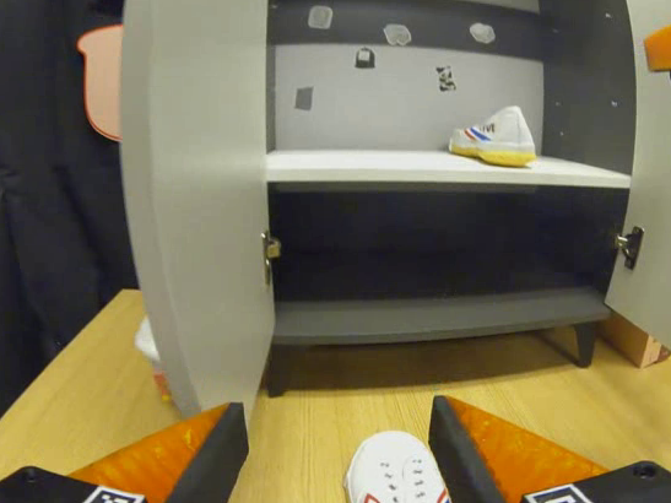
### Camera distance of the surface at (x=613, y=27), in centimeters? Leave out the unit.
34.5

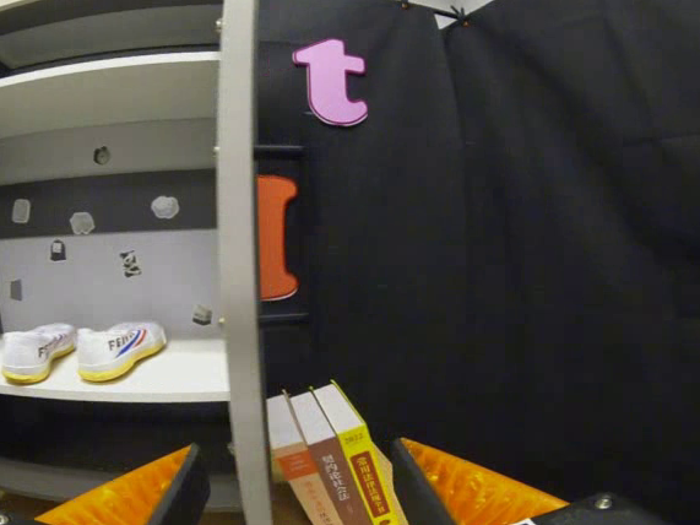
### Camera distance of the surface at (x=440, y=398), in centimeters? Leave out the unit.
102.6

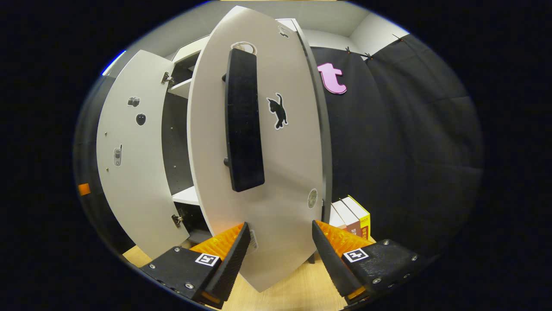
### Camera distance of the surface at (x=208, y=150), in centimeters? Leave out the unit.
11.2

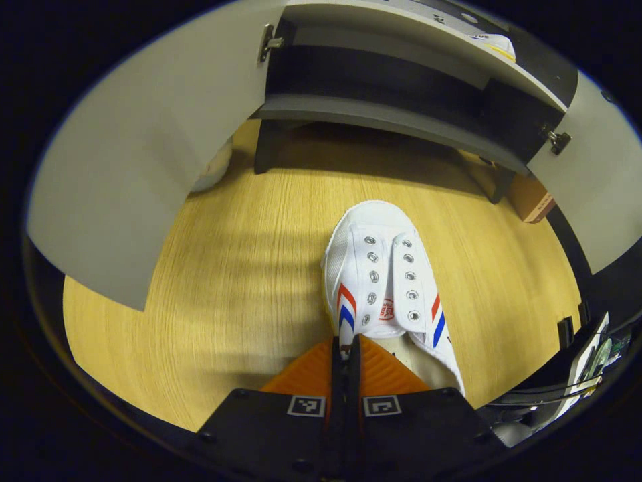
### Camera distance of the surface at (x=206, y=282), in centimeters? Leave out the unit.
19.5

